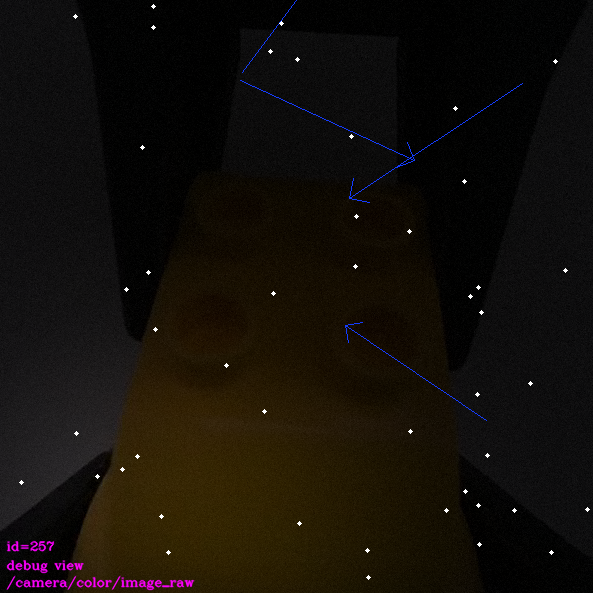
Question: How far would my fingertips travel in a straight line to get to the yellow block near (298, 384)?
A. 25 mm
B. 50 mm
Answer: B

